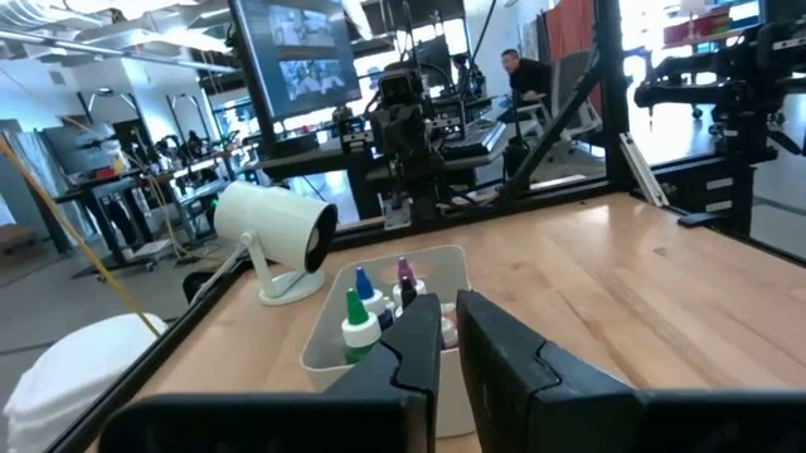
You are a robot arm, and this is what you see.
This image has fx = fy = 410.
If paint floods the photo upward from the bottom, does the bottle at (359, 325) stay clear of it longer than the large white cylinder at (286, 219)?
No.
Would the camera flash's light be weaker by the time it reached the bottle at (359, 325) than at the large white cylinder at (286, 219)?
No.
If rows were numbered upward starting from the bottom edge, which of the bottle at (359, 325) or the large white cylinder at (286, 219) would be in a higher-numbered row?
The large white cylinder.
